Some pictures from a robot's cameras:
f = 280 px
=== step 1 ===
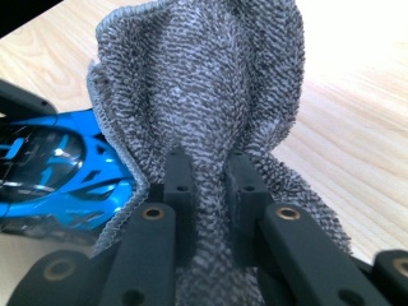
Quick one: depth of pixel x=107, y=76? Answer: 10.0 centimeters
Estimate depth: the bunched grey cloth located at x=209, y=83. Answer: 9.9 centimeters
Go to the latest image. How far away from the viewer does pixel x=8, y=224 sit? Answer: 11.6 centimeters
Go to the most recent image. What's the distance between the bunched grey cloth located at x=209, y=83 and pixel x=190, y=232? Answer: 5.3 centimeters
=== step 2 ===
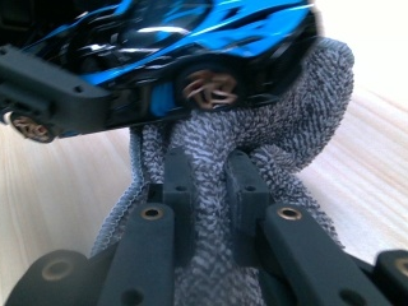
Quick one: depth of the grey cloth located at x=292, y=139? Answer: 11.6 centimeters
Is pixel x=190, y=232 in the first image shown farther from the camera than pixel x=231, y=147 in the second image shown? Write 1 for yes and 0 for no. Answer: 0
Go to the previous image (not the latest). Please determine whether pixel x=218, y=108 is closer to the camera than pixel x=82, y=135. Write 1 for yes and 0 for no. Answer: 1
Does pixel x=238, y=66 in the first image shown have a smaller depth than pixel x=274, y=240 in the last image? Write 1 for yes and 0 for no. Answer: 0
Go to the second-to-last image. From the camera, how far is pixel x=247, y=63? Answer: 10.5 centimeters
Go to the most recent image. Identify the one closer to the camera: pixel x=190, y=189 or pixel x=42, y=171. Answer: Pixel x=190, y=189
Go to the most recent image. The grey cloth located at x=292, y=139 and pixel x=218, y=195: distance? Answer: 4.6 centimeters
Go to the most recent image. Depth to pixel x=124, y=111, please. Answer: 10.1 centimeters
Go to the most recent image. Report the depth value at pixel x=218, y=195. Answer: 8.9 centimeters
